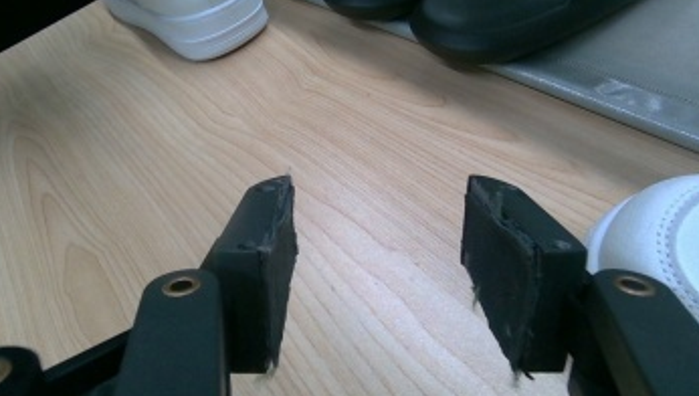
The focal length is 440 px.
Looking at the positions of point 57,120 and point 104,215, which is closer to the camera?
point 104,215

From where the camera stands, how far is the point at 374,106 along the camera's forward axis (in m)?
0.279

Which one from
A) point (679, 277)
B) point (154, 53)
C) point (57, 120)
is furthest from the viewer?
point (154, 53)

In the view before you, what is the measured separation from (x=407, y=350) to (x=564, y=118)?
0.507ft

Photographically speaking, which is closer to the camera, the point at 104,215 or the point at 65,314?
the point at 65,314

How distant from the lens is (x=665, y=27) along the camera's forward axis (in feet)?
0.865

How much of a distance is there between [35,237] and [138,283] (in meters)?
0.095

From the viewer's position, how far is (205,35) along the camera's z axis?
33.0cm

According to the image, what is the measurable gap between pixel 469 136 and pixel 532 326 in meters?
0.186

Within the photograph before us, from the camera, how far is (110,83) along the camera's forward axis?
0.362 metres

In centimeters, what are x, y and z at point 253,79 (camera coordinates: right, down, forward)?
(-7.1, -8.8, 32.4)

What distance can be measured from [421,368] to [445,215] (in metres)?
0.075

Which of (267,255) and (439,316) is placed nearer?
(267,255)

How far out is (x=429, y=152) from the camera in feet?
0.810

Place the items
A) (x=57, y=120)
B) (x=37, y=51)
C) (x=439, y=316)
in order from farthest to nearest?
1. (x=37, y=51)
2. (x=57, y=120)
3. (x=439, y=316)

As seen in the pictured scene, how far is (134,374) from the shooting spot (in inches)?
2.09

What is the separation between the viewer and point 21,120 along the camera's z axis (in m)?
0.358

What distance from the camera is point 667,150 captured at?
0.216m

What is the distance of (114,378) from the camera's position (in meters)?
0.065

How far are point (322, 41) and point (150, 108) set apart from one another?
0.460 ft

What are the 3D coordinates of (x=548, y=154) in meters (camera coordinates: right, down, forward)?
(0.104, -0.023, 0.230)

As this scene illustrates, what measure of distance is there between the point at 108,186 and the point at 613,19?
343 mm

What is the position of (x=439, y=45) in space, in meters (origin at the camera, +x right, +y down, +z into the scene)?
(0.053, -0.090, 0.256)
